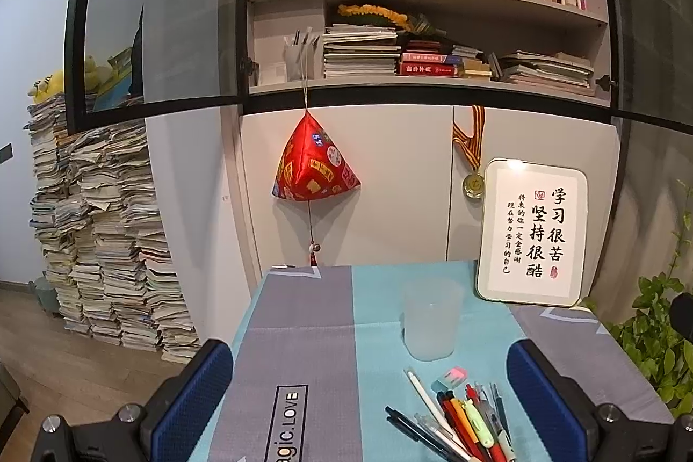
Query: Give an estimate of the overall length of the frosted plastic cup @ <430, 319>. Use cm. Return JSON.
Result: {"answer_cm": 11.2}
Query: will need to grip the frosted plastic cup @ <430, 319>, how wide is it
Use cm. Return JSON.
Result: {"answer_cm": 7.3}
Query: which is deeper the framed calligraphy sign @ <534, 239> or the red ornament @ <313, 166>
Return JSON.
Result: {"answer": "red ornament"}
